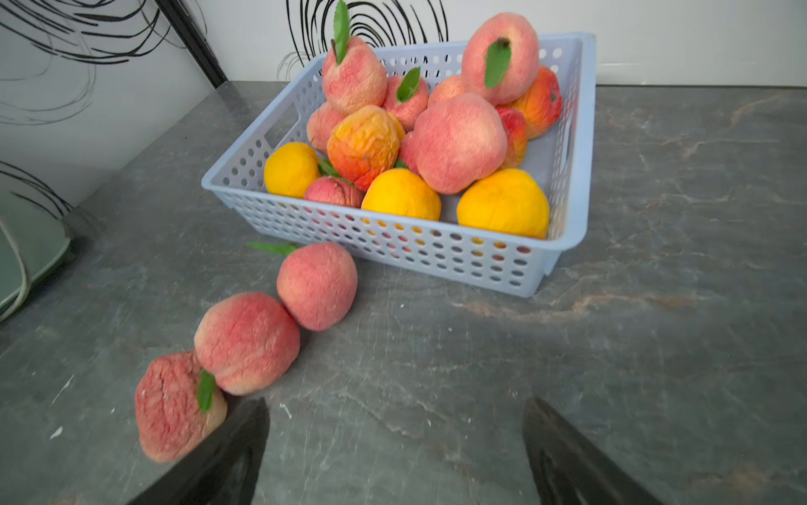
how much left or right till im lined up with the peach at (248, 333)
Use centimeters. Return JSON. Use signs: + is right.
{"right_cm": -10.7}
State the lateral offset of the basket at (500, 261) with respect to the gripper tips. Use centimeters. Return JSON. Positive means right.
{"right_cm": 7.4}
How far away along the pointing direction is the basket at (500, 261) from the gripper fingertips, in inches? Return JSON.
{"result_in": 4.6}
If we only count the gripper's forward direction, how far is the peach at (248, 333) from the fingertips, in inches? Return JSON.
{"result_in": 3.7}
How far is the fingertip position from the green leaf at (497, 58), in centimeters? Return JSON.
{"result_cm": 25.4}
